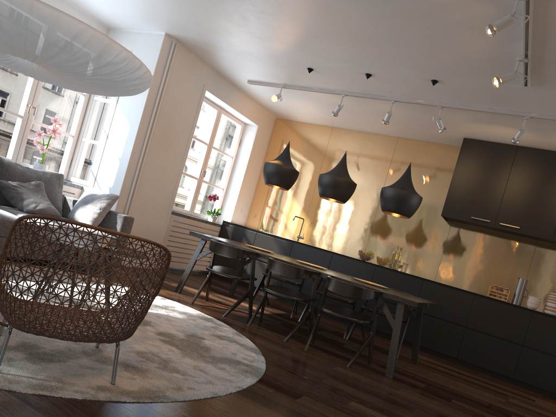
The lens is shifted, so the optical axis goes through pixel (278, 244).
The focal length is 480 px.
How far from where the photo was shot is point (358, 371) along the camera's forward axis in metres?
3.96

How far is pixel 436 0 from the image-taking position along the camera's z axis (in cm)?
338

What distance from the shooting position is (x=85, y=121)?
6000mm

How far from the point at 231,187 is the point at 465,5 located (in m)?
4.93

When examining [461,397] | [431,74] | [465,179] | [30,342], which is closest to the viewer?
[30,342]

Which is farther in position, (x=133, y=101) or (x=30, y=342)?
(x=133, y=101)

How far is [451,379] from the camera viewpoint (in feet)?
15.6

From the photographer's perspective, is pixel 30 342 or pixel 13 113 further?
pixel 13 113

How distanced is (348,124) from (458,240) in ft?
7.63

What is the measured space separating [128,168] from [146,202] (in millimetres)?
538

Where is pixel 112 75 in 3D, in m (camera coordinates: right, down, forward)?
(-0.96, -0.98, 2.77)

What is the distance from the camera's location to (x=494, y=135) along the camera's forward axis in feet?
19.1

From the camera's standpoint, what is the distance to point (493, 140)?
602 cm

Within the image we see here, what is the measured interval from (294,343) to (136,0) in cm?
378

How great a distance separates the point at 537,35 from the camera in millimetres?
3444

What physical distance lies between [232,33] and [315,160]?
299cm

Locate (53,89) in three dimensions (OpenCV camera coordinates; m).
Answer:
(-22.74, -15.73, 48.63)

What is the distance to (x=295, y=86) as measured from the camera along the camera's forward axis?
612cm

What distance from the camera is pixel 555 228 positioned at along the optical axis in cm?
564

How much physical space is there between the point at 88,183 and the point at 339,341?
139 inches

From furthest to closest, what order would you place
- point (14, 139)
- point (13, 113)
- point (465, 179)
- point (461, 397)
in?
point (14, 139) > point (465, 179) > point (13, 113) > point (461, 397)

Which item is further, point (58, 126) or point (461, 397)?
point (58, 126)

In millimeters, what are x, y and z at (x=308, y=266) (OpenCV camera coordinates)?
(303, 220, 4735)
